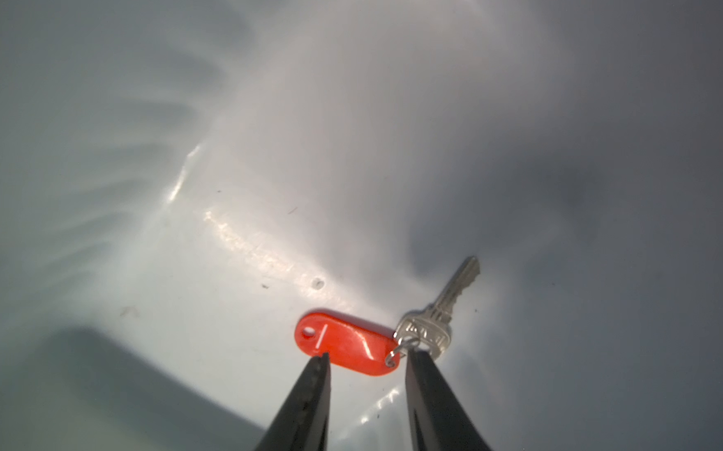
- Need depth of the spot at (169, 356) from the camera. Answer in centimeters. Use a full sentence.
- The z-distance from the camera to the spot at (169, 356) is 12 cm.
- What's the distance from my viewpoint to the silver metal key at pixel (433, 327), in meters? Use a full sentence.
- In this image, the depth of the silver metal key at pixel (433, 327) is roughly 0.12 m.
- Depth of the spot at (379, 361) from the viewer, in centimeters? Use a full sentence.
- The spot at (379, 361) appears at a camera distance of 13 cm.
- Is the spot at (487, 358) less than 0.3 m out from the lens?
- Yep
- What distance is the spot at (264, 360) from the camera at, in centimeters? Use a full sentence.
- The spot at (264, 360) appears at a camera distance of 13 cm.
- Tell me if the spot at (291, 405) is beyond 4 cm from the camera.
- Yep
